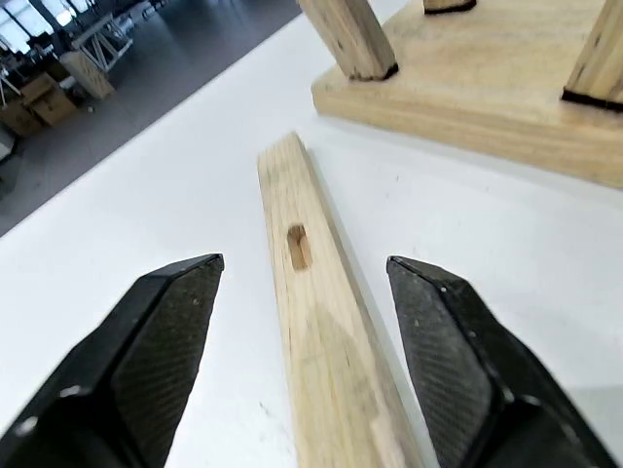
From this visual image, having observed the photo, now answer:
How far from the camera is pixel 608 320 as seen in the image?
10.4 centimetres

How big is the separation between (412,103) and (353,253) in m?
0.099

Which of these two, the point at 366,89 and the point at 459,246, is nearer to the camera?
the point at 459,246

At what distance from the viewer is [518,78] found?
6.05 inches

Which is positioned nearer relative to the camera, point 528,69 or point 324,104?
point 528,69

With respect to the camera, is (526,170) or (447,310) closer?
(447,310)

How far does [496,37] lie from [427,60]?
4.1cm

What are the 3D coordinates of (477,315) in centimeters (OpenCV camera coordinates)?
(3.4, 1.3, 6.0)

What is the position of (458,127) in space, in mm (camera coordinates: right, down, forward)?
(82, -68, 165)

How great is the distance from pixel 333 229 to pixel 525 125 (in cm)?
10.2

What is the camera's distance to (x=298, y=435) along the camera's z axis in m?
0.100

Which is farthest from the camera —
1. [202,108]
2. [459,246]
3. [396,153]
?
[202,108]

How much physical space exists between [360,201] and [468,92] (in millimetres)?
82

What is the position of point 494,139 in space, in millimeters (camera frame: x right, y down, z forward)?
(96, -57, 154)

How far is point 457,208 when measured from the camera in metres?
0.150

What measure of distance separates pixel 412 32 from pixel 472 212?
0.167m

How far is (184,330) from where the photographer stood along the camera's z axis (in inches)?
2.90

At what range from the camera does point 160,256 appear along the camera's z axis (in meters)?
0.218

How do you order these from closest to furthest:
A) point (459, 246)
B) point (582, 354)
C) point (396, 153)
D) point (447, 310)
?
point (447, 310), point (582, 354), point (459, 246), point (396, 153)

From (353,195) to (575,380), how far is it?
130 mm

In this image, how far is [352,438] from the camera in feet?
0.305

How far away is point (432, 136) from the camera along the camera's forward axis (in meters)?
0.183

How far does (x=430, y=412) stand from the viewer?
7.0 centimetres
